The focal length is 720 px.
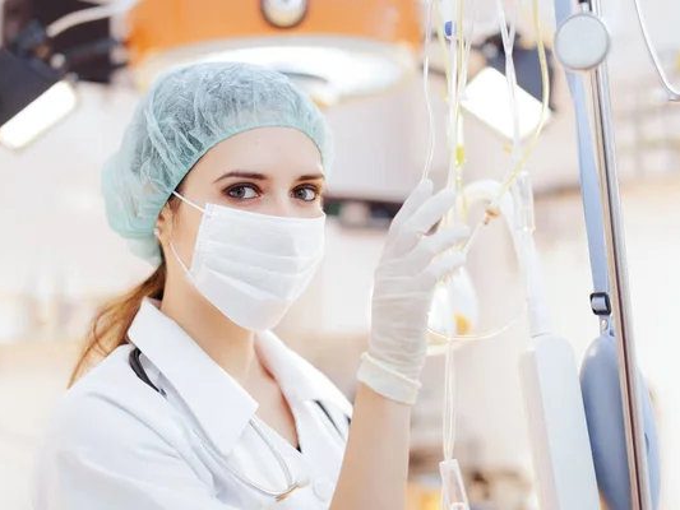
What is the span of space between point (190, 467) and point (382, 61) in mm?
758

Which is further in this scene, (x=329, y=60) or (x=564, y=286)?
(x=564, y=286)

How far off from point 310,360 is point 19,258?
1181 mm

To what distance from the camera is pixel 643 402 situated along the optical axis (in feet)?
2.33

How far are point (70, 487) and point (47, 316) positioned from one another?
1433mm

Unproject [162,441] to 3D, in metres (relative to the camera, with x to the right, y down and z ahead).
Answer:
(-0.22, 0.23, 0.90)

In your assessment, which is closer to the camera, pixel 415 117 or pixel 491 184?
pixel 491 184

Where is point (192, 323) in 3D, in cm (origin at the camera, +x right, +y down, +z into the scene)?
(-23, 11, 111)

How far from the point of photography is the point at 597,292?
2.37 feet

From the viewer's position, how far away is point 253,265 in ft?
3.40

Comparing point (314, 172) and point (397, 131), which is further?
point (397, 131)

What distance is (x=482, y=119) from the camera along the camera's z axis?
3.82 feet

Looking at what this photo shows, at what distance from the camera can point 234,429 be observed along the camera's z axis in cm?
101

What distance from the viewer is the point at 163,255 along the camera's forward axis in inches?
48.7

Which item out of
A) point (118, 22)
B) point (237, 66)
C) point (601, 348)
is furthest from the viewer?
point (118, 22)

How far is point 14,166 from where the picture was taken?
217cm

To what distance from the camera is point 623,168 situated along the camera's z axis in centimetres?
233

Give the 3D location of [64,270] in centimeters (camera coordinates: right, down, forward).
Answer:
(-86, 5, 224)

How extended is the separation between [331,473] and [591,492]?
1.66 ft

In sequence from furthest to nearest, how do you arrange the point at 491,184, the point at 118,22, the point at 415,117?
the point at 415,117 > the point at 118,22 > the point at 491,184

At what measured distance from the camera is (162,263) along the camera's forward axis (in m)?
1.25

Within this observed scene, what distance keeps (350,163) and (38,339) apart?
1.54m

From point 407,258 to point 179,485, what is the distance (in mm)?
405
